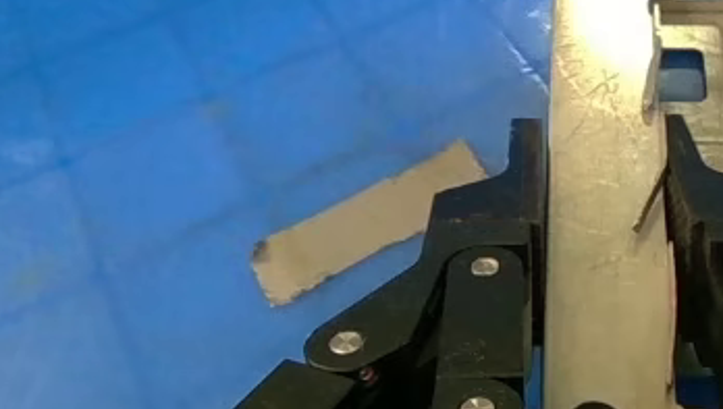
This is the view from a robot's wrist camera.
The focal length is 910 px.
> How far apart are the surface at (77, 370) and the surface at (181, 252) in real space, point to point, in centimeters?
3.9 cm or so.
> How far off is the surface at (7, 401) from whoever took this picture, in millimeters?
I'd estimate 253 mm.
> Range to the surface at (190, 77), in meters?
Around 0.309 m.
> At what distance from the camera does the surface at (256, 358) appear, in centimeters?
Looks like 24.3 cm.
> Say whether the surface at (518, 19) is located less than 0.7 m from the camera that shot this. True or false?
True.
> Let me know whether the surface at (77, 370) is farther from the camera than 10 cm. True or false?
True.
